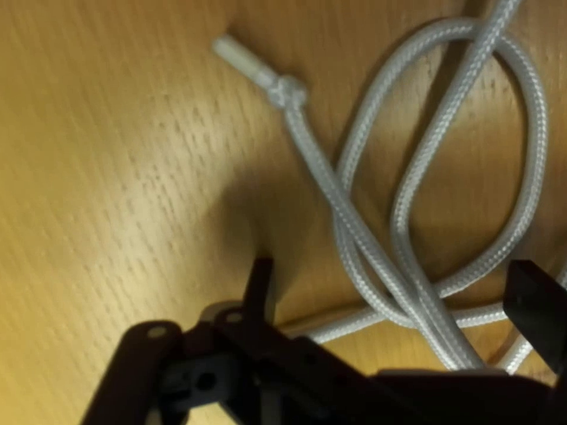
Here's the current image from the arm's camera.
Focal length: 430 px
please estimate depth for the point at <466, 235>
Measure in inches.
The depth is 6.0 in.
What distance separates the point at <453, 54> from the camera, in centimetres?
Roughly 13.1 cm.
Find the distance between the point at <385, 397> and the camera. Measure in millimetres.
Estimated at 76 mm.
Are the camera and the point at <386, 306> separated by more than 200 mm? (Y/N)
N.
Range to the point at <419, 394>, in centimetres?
Close to 8.7 cm.
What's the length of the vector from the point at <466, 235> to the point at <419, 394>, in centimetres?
8.0 cm or so.
